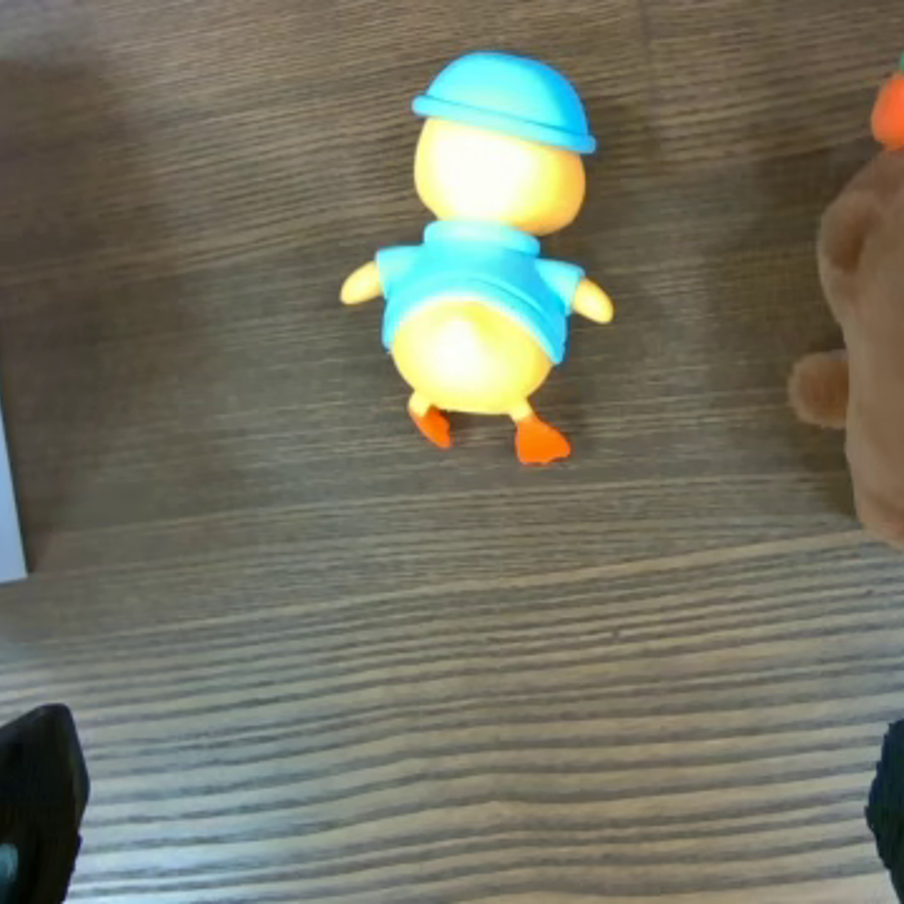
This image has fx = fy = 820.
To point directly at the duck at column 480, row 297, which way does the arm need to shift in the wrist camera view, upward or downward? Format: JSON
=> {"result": "up"}
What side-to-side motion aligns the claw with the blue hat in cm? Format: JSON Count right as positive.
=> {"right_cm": 0.2}
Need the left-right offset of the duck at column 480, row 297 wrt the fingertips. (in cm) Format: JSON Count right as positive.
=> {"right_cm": -0.4}
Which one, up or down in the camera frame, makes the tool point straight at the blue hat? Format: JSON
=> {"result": "up"}
